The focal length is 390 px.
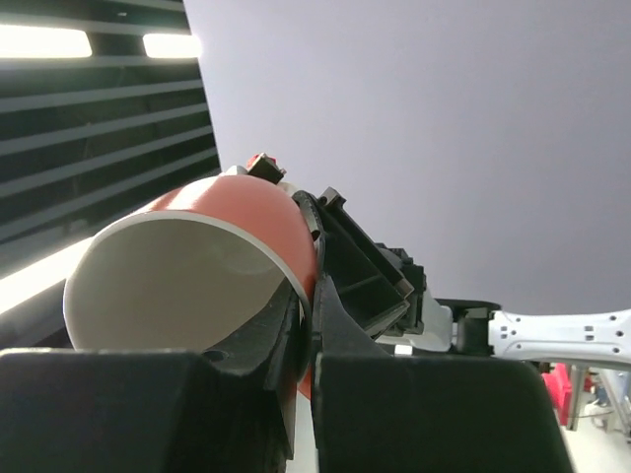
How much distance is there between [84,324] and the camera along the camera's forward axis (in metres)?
0.134

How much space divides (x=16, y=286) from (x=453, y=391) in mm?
2251

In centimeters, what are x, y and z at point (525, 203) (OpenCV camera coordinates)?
(34.4, -5.3, 65.4)

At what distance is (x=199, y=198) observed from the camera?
124 mm

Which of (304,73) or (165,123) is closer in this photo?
(304,73)

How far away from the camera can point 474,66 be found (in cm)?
59.8

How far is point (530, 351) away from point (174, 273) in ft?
1.528

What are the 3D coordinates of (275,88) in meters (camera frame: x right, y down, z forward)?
(-0.090, -0.275, 0.726)

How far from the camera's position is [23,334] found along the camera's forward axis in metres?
2.137

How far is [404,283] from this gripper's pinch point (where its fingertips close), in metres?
0.102

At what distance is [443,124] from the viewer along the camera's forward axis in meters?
0.650

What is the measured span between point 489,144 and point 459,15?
203mm

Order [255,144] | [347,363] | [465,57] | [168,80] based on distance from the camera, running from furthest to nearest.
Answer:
[168,80]
[255,144]
[465,57]
[347,363]

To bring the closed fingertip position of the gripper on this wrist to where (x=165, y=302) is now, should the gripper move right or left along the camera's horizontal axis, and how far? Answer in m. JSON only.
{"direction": "left", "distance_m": 0.064}

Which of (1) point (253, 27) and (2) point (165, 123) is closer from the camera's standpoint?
(1) point (253, 27)

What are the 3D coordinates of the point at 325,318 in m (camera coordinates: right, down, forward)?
(0.001, 0.021, 0.097)

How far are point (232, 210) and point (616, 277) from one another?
2.471ft

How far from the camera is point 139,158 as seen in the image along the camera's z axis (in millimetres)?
2349

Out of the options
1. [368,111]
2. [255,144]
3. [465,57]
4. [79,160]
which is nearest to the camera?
[465,57]

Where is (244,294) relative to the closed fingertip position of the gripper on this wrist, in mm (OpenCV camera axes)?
(-35, 12, 46)

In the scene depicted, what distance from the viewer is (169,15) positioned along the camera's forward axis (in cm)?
240.5

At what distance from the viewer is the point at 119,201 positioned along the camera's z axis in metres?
2.272

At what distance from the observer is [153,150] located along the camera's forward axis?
238.3cm

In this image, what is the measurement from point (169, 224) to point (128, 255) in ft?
0.075

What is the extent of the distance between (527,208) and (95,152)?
86.07 inches

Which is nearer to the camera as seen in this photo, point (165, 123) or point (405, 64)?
point (405, 64)

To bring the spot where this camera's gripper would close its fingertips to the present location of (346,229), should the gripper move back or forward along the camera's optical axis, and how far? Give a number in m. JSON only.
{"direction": "forward", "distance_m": 0.108}
